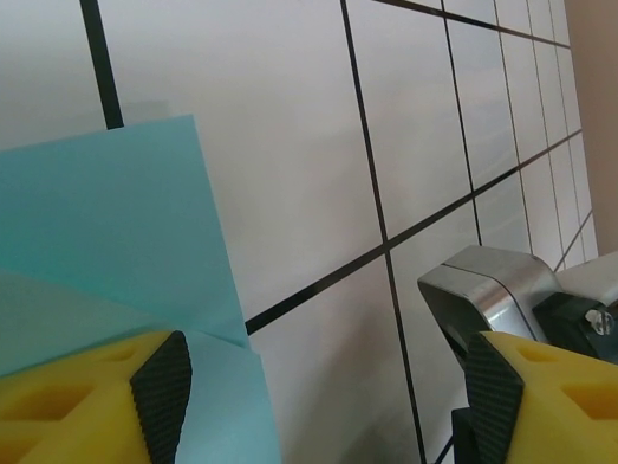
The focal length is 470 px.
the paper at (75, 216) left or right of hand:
left
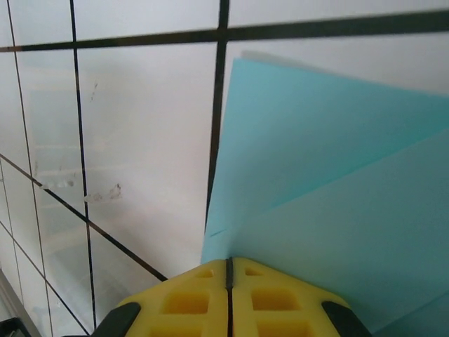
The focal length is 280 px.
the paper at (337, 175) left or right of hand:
right
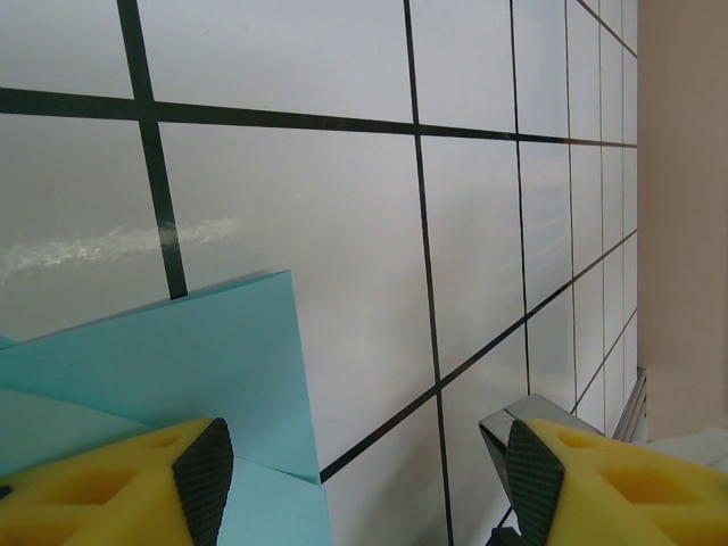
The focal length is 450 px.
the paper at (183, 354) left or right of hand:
left
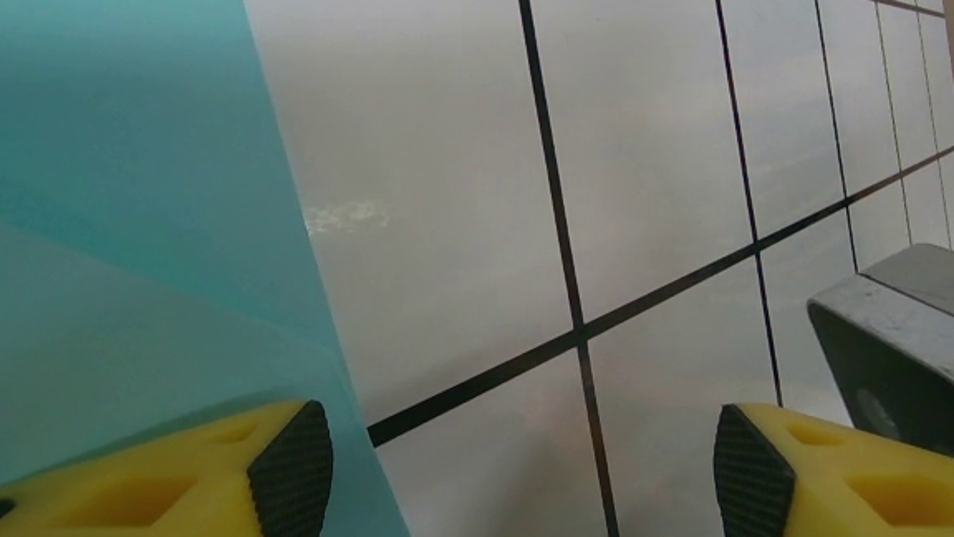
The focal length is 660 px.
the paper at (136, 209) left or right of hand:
left
